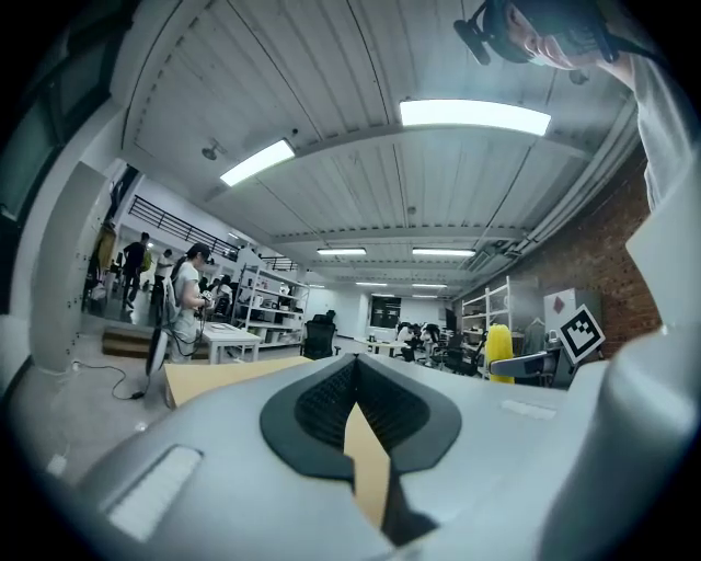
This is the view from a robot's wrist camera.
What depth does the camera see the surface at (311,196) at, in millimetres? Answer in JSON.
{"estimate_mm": 2414}
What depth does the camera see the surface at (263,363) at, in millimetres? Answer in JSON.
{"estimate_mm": 912}
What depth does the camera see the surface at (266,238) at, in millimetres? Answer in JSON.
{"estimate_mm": 3803}
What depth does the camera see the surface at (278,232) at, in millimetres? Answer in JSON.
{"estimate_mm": 3746}
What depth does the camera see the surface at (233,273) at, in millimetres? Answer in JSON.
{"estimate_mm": 6897}
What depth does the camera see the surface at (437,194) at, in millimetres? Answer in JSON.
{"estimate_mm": 2006}
